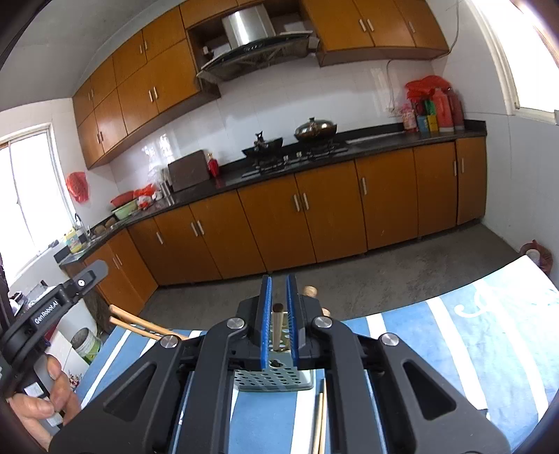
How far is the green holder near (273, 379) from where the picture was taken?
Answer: approx. 0.263 m
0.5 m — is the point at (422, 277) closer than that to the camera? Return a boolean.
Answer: false
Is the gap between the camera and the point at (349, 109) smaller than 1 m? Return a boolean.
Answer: false
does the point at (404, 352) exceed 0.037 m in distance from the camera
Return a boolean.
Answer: true
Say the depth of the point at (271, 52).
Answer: approx. 1.195 m
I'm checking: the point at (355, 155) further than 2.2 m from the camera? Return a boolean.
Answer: false
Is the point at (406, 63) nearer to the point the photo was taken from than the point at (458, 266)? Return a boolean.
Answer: false
